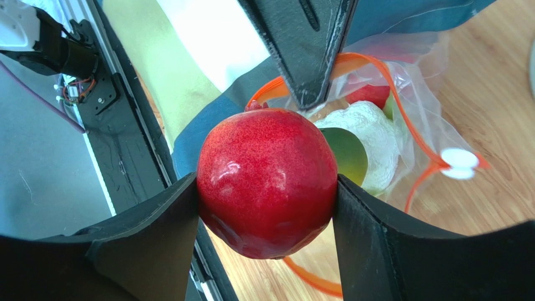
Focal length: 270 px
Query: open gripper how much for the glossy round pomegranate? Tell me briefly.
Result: 64 mm
